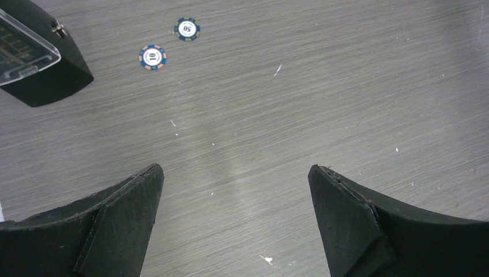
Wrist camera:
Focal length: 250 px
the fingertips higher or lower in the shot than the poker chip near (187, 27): lower
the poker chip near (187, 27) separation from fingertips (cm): 32.7
